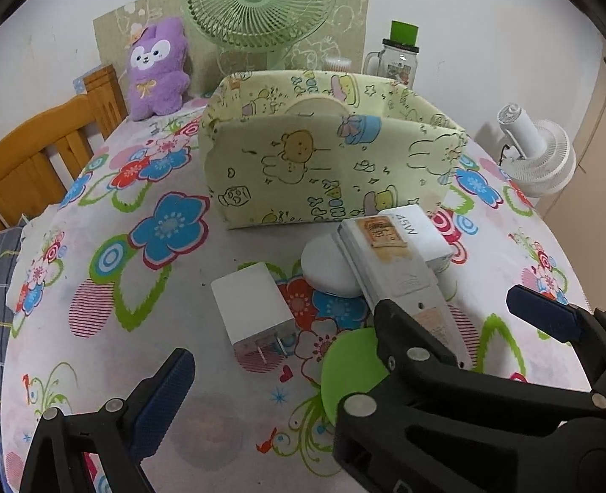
> Camera-to-point at column 417, row 198 range?
8.1 in
> If I'm looking through this camera, how far away is the point at column 99, row 193?
10.2 in
> More than 30 in between the camera and the point at column 161, row 127? Return a boolean.
false
